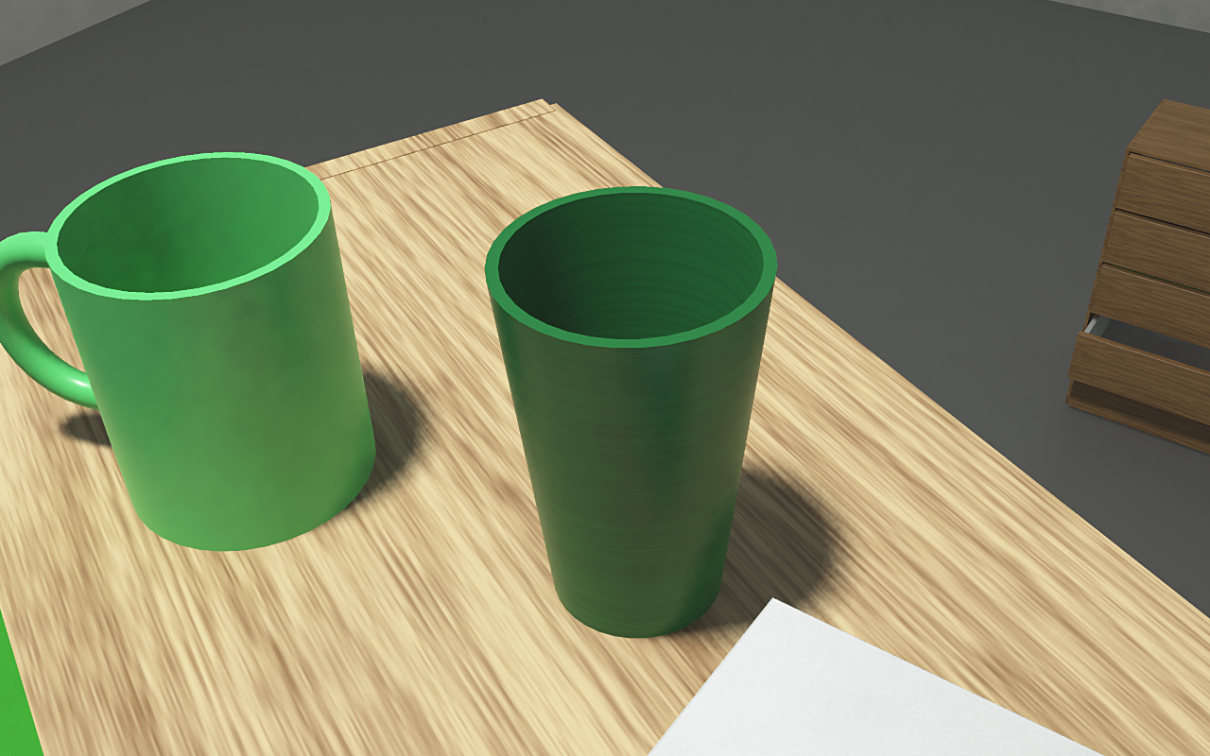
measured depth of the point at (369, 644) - 0.339 metres.
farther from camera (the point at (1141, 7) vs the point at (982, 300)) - The point at (1141, 7).
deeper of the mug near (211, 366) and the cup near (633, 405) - The mug.
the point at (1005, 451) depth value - 2.309 metres.
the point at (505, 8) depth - 3.911 metres.
